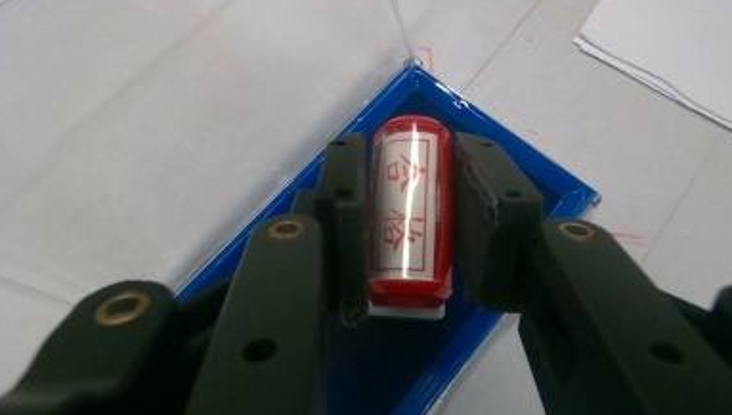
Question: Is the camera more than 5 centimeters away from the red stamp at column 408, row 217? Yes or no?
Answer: Yes

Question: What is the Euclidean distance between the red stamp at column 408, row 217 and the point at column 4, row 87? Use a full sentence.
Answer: The 3D distance between the red stamp at column 408, row 217 and the point at column 4, row 87 comes to 20.0 centimeters.

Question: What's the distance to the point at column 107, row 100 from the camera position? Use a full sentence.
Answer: The z-distance from the camera to the point at column 107, row 100 is 18.3 centimeters.

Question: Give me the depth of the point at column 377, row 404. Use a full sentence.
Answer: In this image, the depth of the point at column 377, row 404 is roughly 12.4 centimeters.

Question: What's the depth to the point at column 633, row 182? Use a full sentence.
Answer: In camera coordinates, the point at column 633, row 182 has a depth of 15.4 centimeters.

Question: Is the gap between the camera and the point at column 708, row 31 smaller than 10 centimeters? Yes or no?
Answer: No

